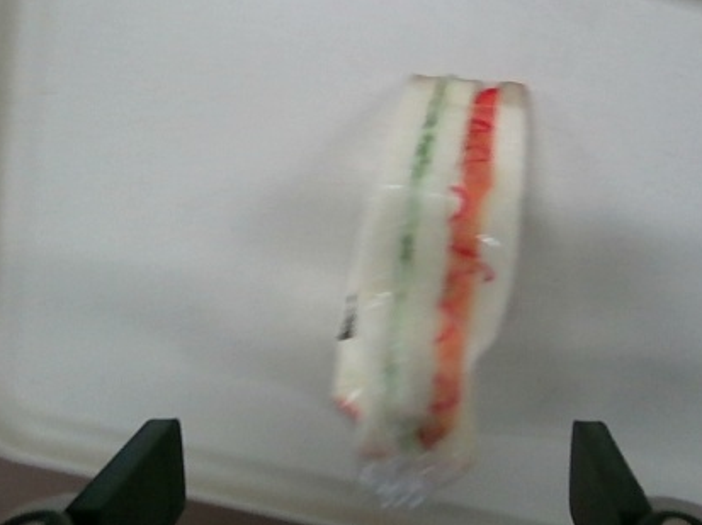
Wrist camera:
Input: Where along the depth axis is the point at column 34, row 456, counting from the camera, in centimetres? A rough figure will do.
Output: ~33 centimetres.
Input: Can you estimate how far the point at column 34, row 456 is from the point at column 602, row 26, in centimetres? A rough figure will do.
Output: ~32 centimetres.
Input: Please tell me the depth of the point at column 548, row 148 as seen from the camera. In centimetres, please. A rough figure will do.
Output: ~26 centimetres.
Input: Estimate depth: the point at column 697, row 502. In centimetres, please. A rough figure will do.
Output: ~30 centimetres.
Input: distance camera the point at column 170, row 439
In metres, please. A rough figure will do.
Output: ~0.15 metres.
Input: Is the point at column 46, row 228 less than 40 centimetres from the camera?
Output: Yes.
